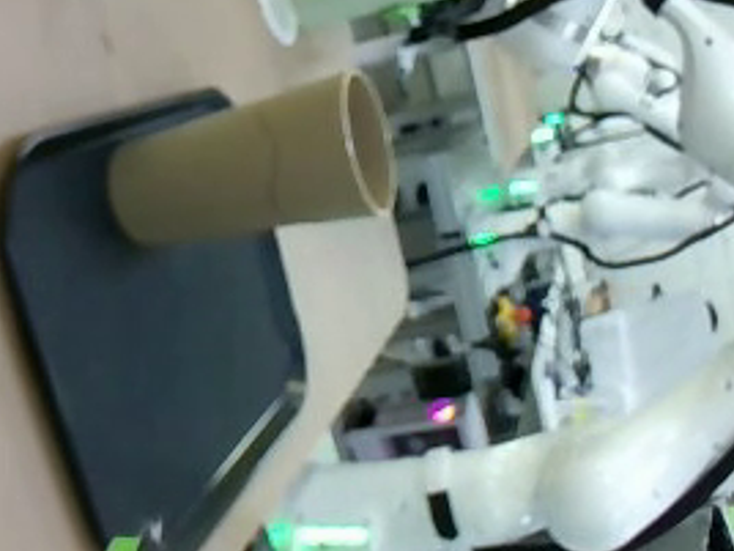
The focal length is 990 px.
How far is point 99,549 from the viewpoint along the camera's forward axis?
0.519 meters

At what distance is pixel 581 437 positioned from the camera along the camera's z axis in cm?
104.7

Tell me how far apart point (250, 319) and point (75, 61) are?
257 mm

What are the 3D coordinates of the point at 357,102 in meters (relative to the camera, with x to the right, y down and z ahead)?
(-0.006, -0.104, 0.601)

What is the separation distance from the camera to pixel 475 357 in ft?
8.353

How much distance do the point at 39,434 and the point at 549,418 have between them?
2.169 metres

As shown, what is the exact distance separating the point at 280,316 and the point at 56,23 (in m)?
0.325

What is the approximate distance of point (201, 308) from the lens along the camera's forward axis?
0.685 meters

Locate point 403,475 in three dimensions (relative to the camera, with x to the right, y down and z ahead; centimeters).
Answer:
(4.1, 22.1, 109.5)

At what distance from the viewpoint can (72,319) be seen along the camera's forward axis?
1.749 ft

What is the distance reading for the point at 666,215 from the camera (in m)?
2.538

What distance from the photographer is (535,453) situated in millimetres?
1073

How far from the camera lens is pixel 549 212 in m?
2.611

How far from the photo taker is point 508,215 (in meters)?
2.660

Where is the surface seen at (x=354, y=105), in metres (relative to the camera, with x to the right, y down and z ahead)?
(-0.007, -0.102, 0.600)

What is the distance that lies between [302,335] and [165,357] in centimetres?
20.8
